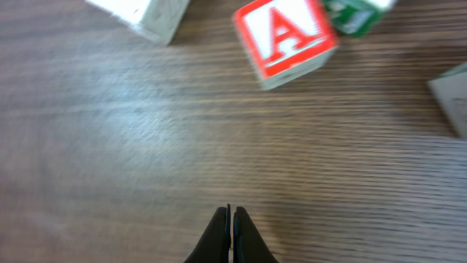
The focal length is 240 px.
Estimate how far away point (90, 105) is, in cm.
13.8
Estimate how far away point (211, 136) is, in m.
0.126
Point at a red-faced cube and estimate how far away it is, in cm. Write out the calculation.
Location: (284, 29)
Edges: (247, 52), (325, 16)
Size in the image = √((325 - 247)² + (52 - 16)²) = 86 px
Actual size ≈ 3.1 cm
Distance = focal length × actual size / size in the image = 240 × 3.1 / 86 = 8.7 cm
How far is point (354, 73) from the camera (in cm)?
11.3
